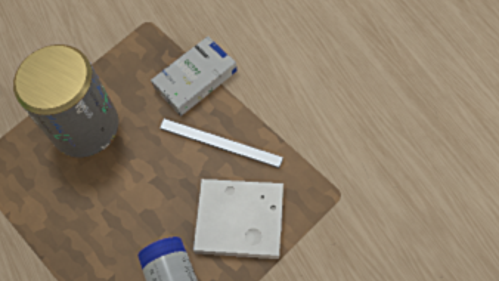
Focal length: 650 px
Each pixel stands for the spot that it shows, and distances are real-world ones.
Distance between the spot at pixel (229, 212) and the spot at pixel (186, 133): 99 millimetres
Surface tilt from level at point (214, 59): 0 degrees
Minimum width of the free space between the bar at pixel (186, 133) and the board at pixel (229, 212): 20 millimetres
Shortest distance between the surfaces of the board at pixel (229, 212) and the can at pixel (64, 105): 108 millimetres
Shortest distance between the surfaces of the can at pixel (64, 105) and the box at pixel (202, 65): 47 millimetres
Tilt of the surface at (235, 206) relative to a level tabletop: 0 degrees
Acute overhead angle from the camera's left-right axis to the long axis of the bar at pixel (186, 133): 21 degrees
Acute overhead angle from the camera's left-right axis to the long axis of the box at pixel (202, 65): 42 degrees
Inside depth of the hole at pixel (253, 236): 3 millimetres
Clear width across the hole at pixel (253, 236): 16 millimetres
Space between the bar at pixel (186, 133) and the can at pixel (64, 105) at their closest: 45 millimetres
